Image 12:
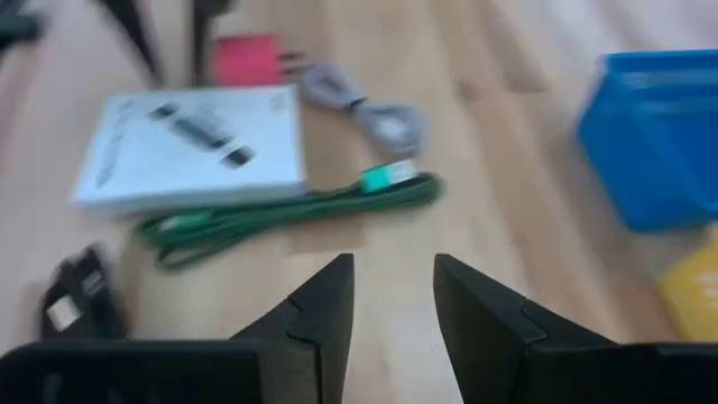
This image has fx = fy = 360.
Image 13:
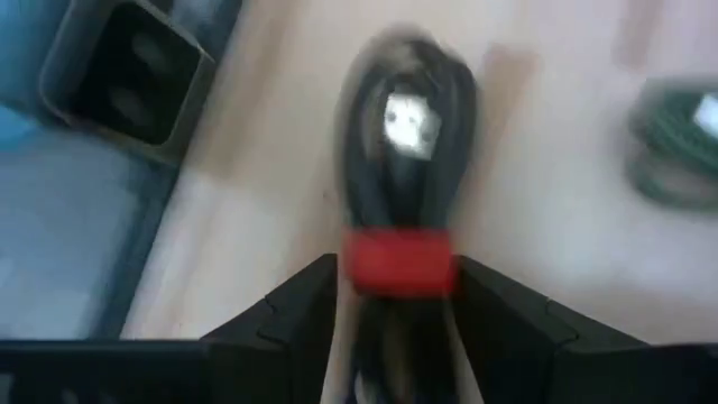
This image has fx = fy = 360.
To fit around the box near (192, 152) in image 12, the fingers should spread 4.7 inches.
